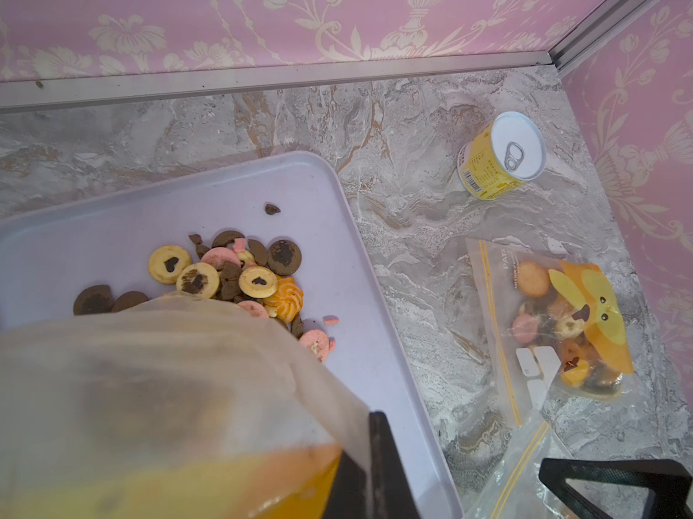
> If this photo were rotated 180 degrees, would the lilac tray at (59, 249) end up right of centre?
Yes.
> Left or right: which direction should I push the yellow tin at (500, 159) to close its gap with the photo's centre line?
Left.
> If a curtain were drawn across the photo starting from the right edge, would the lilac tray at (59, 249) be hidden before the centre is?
No.
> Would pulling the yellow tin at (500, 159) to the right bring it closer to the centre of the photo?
No.
